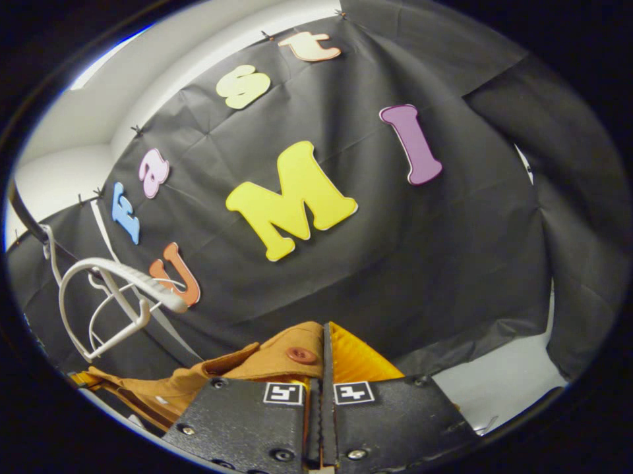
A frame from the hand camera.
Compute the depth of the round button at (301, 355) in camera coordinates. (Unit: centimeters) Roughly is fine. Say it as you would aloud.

eight centimetres

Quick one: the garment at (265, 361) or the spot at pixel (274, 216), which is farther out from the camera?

the spot at pixel (274, 216)

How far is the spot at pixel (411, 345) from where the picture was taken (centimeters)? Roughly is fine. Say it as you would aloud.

seventy-five centimetres

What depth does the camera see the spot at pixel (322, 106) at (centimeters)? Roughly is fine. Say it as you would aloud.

fifty-six centimetres

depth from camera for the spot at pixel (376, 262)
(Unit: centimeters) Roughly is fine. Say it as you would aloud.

sixty-four centimetres

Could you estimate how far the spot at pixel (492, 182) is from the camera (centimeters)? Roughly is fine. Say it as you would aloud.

forty-nine centimetres

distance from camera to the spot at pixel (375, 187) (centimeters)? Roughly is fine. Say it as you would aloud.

fifty-nine centimetres

